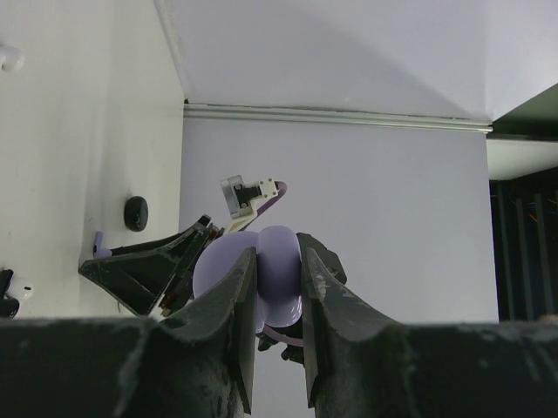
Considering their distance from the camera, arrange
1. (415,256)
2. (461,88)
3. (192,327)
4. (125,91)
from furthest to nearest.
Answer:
(415,256)
(461,88)
(125,91)
(192,327)

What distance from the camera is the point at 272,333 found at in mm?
352

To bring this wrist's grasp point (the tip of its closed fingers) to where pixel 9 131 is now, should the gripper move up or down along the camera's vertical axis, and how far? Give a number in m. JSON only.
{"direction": "up", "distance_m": 0.069}

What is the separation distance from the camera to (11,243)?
0.22 m

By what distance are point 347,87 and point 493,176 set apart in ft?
5.48

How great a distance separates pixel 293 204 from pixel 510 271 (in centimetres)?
195.6

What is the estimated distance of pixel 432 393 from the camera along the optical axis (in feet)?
0.10

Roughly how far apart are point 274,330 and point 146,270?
14.2cm

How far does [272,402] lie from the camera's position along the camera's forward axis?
0.86 metres

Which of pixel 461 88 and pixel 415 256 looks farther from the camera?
pixel 415 256

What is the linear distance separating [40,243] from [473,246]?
3.471 feet

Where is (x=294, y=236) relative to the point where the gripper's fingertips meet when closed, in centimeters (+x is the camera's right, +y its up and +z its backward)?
(0.7, 0.7, -0.3)

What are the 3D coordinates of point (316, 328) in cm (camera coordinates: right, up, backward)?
(0.6, -2.4, -6.7)

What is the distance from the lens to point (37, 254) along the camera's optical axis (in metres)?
0.25

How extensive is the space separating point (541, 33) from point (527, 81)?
0.20m

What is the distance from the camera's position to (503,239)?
7.361ft

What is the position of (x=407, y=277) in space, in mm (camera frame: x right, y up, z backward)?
(348, -195, -958)

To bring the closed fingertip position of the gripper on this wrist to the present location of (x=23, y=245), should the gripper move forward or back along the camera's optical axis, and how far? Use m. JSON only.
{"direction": "forward", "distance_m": 0.086}

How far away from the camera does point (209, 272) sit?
16.0cm

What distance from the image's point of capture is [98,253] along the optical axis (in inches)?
13.92

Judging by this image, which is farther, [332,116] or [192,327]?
[332,116]

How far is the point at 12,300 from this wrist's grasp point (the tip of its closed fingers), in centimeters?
18.6

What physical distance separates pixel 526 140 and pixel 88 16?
168.4 centimetres

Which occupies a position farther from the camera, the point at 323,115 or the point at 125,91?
the point at 323,115

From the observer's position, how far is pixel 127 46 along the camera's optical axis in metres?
0.44

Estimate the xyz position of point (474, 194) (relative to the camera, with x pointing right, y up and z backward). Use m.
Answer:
(0.578, 0.042, -1.025)

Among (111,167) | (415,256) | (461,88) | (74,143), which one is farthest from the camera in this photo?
(415,256)
